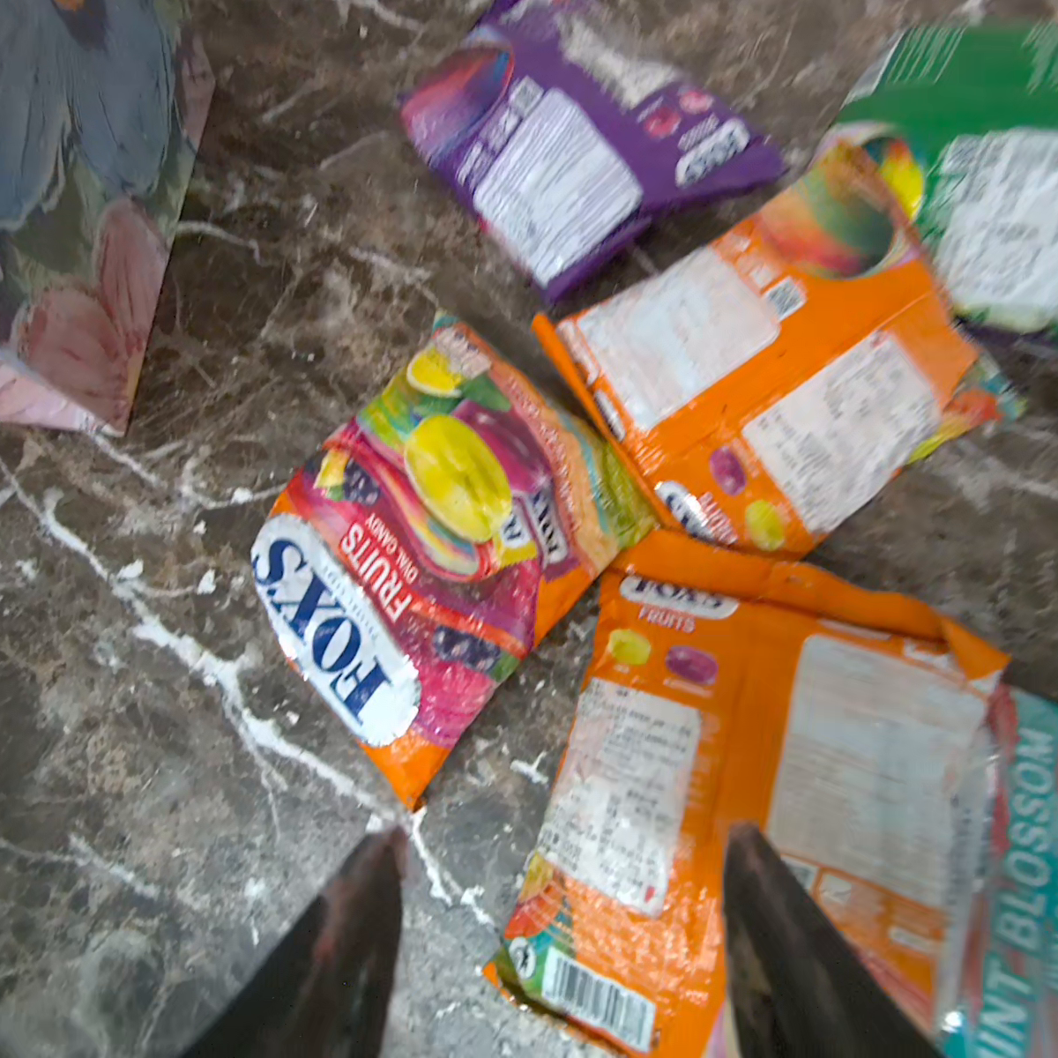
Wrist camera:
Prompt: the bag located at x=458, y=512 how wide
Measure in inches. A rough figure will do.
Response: approx. 5 inches

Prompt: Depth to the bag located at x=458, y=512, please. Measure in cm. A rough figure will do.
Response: approx. 22 centimetres

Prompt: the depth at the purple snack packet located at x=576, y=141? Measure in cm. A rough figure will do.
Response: approx. 26 centimetres

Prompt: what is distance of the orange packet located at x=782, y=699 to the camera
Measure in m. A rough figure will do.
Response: approx. 0.19 metres

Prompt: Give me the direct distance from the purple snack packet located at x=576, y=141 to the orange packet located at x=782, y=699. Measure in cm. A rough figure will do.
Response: approx. 23 centimetres

